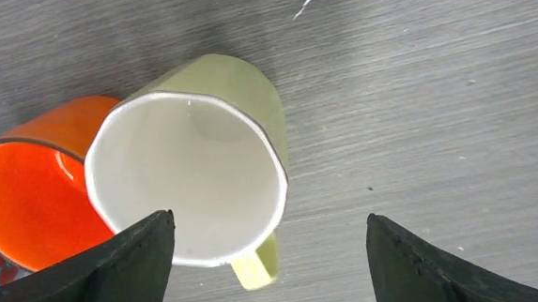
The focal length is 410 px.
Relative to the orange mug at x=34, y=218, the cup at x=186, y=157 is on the right in the image.
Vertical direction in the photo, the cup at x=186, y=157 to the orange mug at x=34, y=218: down.
